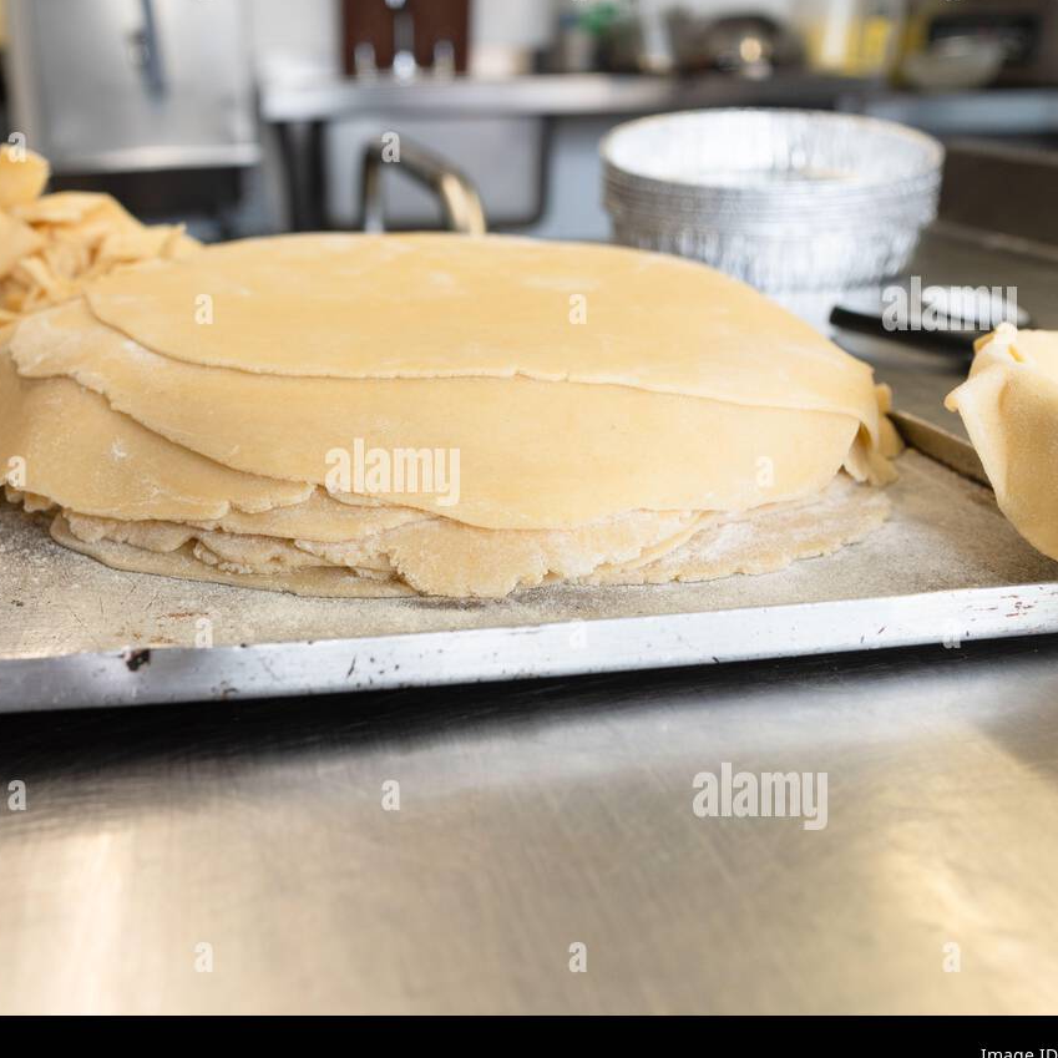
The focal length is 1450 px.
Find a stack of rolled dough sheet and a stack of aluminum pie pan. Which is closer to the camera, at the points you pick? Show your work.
Stack of rolled dough sheet: pixel (425, 421), depth ~ 59.8 cm
Stack of aluminum pie pan: pixel (774, 193), depth ~ 82.4 cm
Comparison: 59.8 < 82.4
Answer: stack of rolled dough sheet
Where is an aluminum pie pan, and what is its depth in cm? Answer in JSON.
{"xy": [765, 155], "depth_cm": 101.0}
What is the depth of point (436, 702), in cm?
57.3
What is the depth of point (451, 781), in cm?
53.2
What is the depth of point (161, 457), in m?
0.613
